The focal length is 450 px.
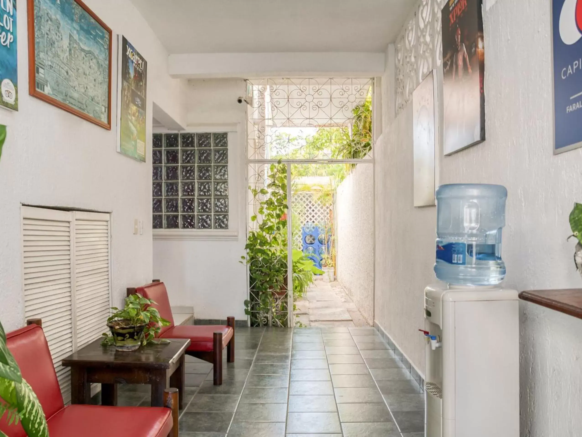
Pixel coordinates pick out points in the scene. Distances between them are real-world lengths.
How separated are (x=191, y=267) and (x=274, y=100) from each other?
2.39 m

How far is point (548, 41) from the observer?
1.68 meters

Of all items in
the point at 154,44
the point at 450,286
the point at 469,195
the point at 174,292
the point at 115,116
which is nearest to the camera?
the point at 450,286

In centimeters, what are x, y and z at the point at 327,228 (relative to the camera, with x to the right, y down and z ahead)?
(79, 22, 977)

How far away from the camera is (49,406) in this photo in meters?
1.91

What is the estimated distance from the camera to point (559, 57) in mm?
1586

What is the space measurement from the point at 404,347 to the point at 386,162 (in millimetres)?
1848

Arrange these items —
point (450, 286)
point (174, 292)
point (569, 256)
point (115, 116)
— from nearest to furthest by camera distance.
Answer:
point (569, 256)
point (450, 286)
point (115, 116)
point (174, 292)

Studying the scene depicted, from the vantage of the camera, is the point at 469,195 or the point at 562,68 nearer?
the point at 562,68

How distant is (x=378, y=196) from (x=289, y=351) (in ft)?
6.55

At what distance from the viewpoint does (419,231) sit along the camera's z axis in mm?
3403

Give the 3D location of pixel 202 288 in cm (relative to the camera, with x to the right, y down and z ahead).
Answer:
(-108, 86, 548)

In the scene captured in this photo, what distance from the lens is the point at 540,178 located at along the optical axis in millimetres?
1745

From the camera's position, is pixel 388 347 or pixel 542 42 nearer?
pixel 542 42

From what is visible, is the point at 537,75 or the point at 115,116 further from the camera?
the point at 115,116

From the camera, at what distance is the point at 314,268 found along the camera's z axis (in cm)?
888

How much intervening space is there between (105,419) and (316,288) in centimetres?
717

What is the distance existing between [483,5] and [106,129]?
238cm

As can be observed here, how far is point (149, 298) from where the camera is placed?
11.4 feet

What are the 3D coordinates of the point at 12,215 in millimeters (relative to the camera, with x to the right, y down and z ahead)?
(-1273, -14, 2010)

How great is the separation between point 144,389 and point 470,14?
127 inches

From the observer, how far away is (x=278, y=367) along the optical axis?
3895mm

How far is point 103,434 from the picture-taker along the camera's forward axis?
174 cm
